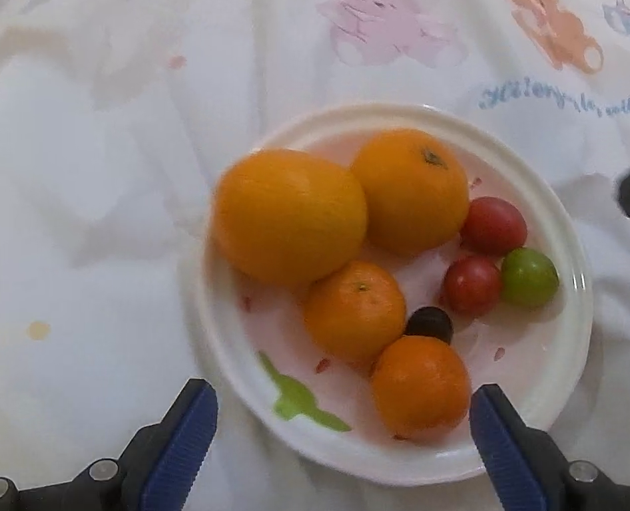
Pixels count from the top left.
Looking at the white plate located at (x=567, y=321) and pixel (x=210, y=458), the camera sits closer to pixel (x=210, y=458).
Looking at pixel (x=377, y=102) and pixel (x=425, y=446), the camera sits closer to pixel (x=425, y=446).
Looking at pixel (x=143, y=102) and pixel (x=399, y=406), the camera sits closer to pixel (x=399, y=406).
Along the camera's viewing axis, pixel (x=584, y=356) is 0.167 meters out.
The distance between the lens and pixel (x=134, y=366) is 0.162 meters.
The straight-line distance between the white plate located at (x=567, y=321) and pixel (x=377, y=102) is 0.158 meters.
